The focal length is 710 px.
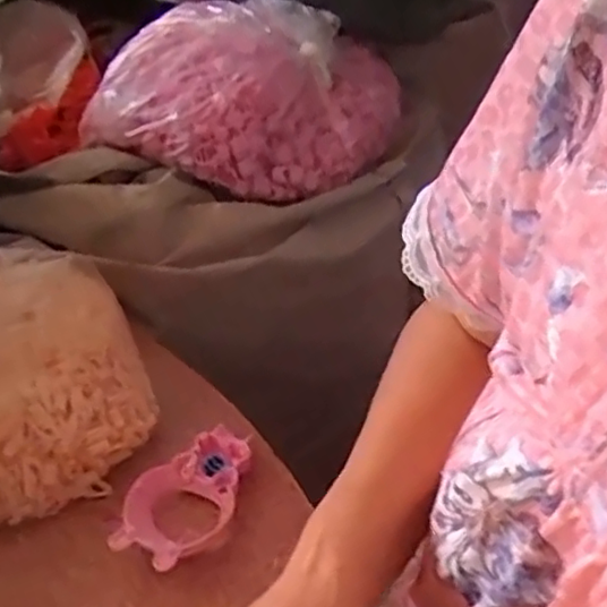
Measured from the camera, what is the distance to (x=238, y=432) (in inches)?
18.81

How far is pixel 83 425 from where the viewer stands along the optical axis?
426 millimetres

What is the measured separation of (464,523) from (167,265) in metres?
0.36

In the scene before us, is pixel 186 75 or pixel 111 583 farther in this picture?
pixel 186 75

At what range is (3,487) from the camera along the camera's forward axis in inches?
16.14

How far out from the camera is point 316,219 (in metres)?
0.64

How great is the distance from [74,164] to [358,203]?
0.25 meters

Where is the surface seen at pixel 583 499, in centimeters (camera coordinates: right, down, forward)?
(9.1, 6.4, 22.8)

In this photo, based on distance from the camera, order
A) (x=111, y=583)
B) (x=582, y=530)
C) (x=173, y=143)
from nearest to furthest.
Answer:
(x=582, y=530), (x=111, y=583), (x=173, y=143)

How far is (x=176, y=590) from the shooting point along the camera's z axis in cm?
39.3

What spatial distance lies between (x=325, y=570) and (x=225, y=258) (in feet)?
1.17

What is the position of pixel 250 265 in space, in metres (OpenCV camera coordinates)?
(-0.044, -0.032, 0.597)

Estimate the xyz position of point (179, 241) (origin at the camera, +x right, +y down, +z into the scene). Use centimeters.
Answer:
(-10.3, -5.1, 59.4)

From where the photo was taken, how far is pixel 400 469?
336 mm

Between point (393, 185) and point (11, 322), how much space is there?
0.38 m

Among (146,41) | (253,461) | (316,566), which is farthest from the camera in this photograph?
(146,41)

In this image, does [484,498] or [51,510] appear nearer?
[484,498]

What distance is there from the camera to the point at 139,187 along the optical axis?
24.17 inches

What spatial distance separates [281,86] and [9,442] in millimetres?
384

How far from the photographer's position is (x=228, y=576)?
397 millimetres

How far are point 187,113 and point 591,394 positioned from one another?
47.2cm

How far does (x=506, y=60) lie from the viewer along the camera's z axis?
0.967 feet

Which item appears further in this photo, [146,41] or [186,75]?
[146,41]
